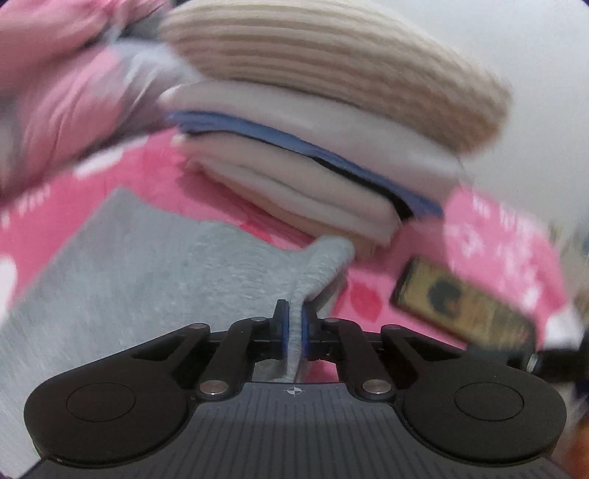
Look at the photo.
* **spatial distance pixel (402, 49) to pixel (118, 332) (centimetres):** 25.0
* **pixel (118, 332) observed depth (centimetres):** 14.8
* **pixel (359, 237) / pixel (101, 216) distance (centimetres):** 24.9
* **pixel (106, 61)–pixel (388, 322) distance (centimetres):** 54.2
